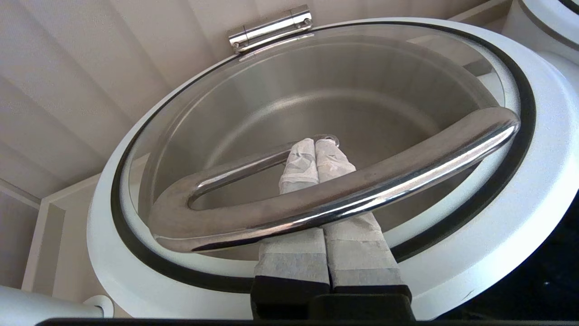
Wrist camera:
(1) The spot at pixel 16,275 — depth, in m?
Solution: about 0.407 m
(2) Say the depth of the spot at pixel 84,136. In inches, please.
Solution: about 17.1 in
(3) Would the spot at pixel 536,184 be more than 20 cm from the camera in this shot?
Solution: no
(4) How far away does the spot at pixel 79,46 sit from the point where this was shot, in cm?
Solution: about 35.6 cm
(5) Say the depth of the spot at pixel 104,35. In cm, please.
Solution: about 35.6 cm
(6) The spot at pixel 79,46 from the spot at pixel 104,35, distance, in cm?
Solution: about 3.4 cm
